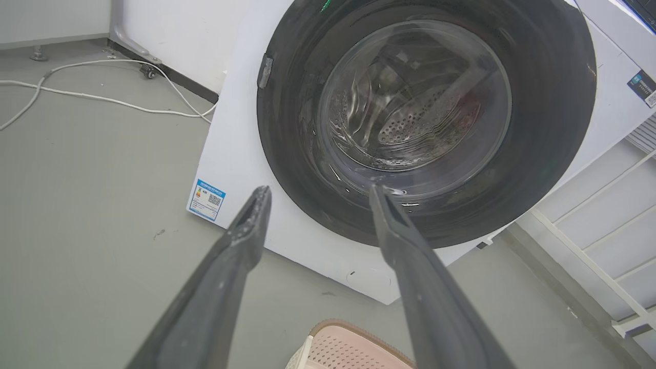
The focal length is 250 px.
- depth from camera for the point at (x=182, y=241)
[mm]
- Somewhere near 607 millimeters.
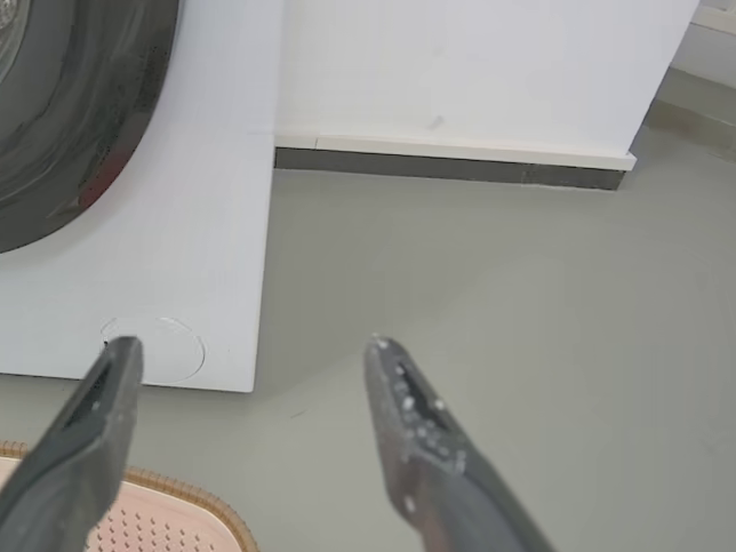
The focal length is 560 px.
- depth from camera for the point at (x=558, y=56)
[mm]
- Somewhere near 1051 millimeters.
